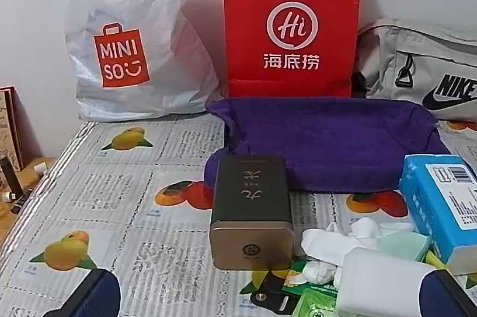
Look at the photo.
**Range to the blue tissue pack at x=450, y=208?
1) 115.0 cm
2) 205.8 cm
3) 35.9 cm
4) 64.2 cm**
3)

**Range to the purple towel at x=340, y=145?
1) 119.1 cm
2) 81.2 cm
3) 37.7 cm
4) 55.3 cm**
4)

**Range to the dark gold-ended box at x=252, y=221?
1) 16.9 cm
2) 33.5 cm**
2)

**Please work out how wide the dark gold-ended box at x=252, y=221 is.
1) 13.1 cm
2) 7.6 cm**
2)

